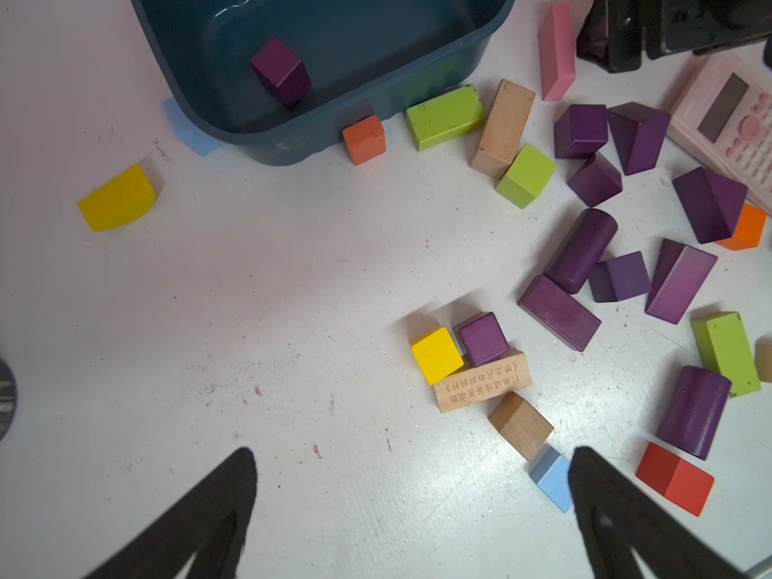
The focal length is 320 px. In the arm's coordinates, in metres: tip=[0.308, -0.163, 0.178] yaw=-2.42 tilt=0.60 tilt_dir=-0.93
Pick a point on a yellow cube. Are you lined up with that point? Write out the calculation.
Yellow cube: pixel (437, 356)
Going straight down, the gripper lands at: (401, 381)
Offset right in the image ≈ 0.025 m
Offset up in the image ≈ 0.019 m
Image right, in the arm's axes = (cos(yaw), sin(yaw)) = (cos(-2.42), sin(-2.42)) = (-0.751, -0.661)
Image up, in the arm's axes = (-sin(yaw), cos(yaw)) = (0.661, -0.751)
Move = offset right * image right + offset up * image up = 0.025 * (-0.751, -0.661) + 0.019 * (0.661, -0.751) = (-0.006, -0.031) m
Target = tip + move = (0.308, -0.163) + (-0.006, -0.031) = (0.302, -0.194) m
Distance to move = sqrt((-0.006)^2 + (-0.031)^2) = 0.032 m
Lined up (within 0.02 m)? 0.032 >= 0.02, so no
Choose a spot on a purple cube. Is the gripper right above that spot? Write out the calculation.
Purple cube: pixel (280, 69)
Going straight down, the gripper lands at: (401, 381)
Offset right in the image ≈ -0.090 m
Offset up in the image ≈ 0.217 m
Image right, in the arm's axes = (cos(yaw), sin(yaw)) = (cos(-2.42), sin(-2.42)) = (-0.751, -0.661)
Image up, in the arm's axes = (-sin(yaw), cos(yaw)) = (0.661, -0.751)
Move = offset right * image right + offset up * image up = -0.090 * (-0.751, -0.661) + 0.217 * (0.661, -0.751) = (0.211, -0.103) m
Target = tip + move = (0.308, -0.163) + (0.211, -0.103) = (0.519, -0.266) m
Distance to move = sqrt(0.211^2 + (-0.103)^2) = 0.235 m
Lined up (within 0.02 m)? 0.235 >= 0.02, so no
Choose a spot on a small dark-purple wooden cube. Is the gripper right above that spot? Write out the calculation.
Small dark-purple wooden cube: pixel (579, 129)
Going straight down, the gripper lands at: (401, 381)
Offset right in the image ≈ 0.135 m
Offset up in the image ≈ 0.179 m
Image right, in the arm's axes = (cos(yaw), sin(yaw)) = (cos(-2.42), sin(-2.42)) = (-0.751, -0.661)
Image up, in the arm's axes = (-sin(yaw), cos(yaw)) = (0.661, -0.751)
Move = offset right * image right + offset up * image up = 0.135 * (-0.751, -0.661) + 0.179 * (0.661, -0.751) = (0.017, -0.224) m
Target = tip + move = (0.308, -0.163) + (0.017, -0.224) = (0.325, -0.387) m
Distance to move = sqrt(0.017^2 + (-0.224)^2) = 0.225 m
Lined up (within 0.02 m)? 0.225 >= 0.02, so no
